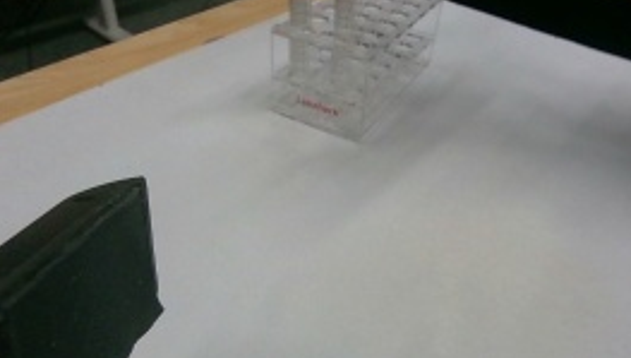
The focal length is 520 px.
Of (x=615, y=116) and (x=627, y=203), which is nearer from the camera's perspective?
(x=627, y=203)

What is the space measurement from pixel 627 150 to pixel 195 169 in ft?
1.115

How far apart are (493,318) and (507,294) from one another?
0.022 meters

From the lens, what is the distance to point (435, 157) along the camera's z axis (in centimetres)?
39.3

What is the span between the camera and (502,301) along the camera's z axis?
0.947 feet

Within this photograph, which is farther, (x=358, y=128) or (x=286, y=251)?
(x=358, y=128)

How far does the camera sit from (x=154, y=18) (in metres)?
1.996

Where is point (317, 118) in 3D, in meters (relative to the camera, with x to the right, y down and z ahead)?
(0.003, -0.047, 0.410)

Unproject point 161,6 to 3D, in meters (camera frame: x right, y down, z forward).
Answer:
(-0.598, -0.678, 2.091)

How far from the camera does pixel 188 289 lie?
291 millimetres

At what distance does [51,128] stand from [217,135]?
12.2 centimetres

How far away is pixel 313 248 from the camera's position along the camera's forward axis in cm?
31.7

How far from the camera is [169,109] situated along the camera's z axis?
1.401 feet

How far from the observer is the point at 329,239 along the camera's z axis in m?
0.323

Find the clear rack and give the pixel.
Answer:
[353,46]

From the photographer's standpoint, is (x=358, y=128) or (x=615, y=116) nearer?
(x=358, y=128)

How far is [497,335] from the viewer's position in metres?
0.271

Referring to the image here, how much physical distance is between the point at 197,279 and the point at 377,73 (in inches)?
8.86
